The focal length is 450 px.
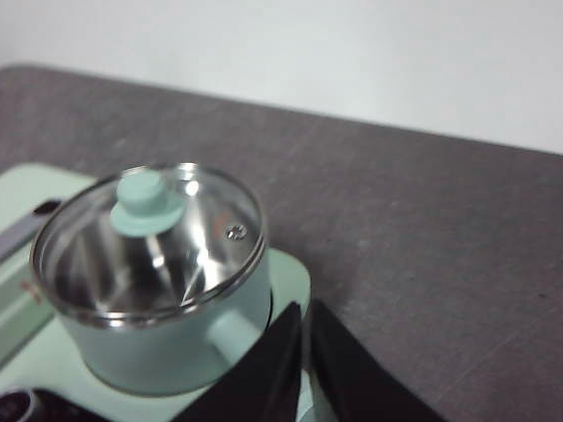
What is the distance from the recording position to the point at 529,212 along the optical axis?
548 mm

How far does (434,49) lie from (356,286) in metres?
0.375

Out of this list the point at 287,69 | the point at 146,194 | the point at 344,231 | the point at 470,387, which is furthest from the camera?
the point at 287,69

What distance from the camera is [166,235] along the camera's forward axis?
315 millimetres

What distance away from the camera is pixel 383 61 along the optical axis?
675 millimetres

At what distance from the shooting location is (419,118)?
703 millimetres

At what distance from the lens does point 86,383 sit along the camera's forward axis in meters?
0.338

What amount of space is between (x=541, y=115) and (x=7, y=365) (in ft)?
2.226

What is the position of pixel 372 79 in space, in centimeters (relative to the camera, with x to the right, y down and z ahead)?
(14.2, -20.5, 70.1)

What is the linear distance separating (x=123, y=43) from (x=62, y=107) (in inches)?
6.46

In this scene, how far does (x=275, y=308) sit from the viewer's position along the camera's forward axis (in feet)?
1.268

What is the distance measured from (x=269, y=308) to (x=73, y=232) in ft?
0.534

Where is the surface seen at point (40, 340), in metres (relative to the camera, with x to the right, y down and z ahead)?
(-0.188, 0.101, 0.367)

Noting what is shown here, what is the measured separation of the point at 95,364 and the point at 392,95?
0.562m

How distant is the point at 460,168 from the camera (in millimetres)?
628

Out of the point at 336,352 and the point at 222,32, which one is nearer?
the point at 336,352

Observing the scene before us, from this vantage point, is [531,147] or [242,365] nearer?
[242,365]

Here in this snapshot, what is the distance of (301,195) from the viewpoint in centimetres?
59.6

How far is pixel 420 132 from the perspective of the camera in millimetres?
711

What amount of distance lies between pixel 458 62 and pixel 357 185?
229mm

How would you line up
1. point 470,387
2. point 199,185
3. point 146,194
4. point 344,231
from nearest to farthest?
point 146,194 → point 199,185 → point 470,387 → point 344,231

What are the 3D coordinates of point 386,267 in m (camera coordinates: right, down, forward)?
(0.114, 0.062, 0.489)

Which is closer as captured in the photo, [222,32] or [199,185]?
[199,185]
